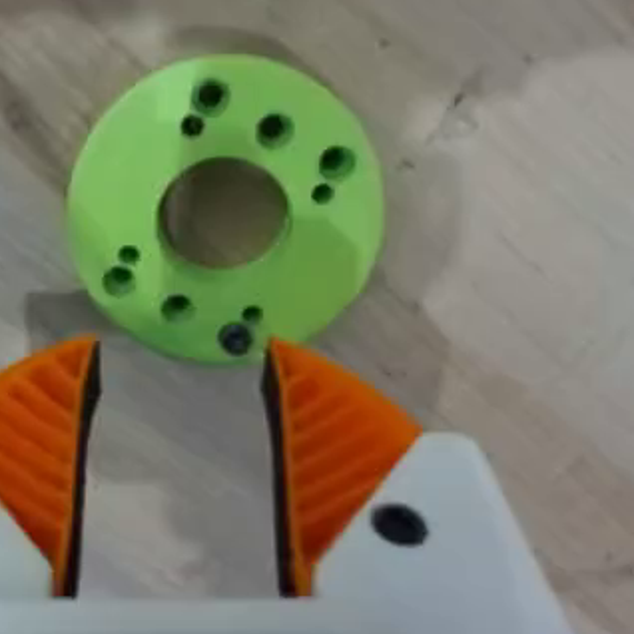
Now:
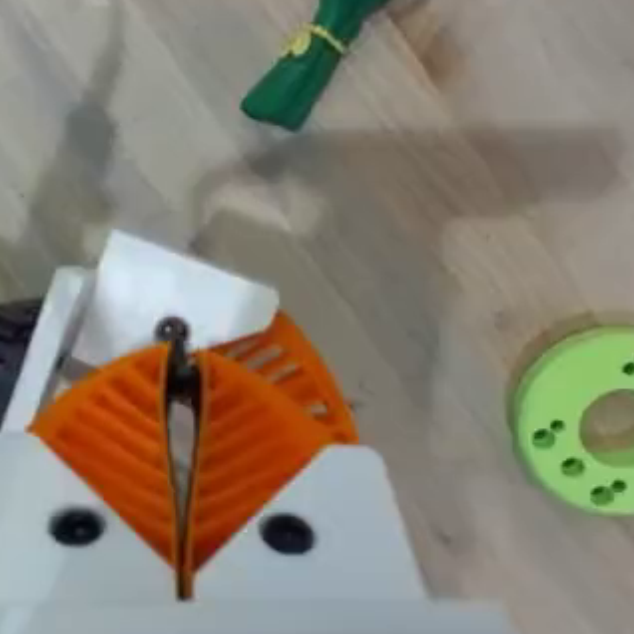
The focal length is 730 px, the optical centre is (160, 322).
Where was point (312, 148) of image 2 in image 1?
out of view
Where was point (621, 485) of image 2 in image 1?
[255, 313]
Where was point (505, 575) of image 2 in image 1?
[174, 480]
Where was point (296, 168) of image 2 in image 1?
out of view
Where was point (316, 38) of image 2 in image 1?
out of view
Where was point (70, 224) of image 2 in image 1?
out of view
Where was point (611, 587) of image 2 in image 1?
hidden
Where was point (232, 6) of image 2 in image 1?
out of view
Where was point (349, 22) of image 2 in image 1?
out of view
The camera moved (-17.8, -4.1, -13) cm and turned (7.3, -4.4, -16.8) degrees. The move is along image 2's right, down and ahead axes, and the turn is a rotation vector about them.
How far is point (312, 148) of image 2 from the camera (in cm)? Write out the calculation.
Match in image 1: out of view, so can't triangulate
Depth by eye ≈ 36.1 cm
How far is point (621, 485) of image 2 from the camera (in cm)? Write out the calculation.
Match in image 1: (255, 313)
Lens distortion: small
Without the rotation = (255, 313) rotated by (-7.3, 4.4, 16.8) degrees = (298, 442)
Disparity in x = 298 - 621 = -323 px
Pixels from centre = 298 - 160 = 138 px
Depth = (focal length · move right - pixels from centre · move ahead) / disparity = (730 · (-17.8) - 138 · (-13)) / (-323) = (-12994 - (-1794)) / (-323) = -11200 / (-323) = 34.7 cm
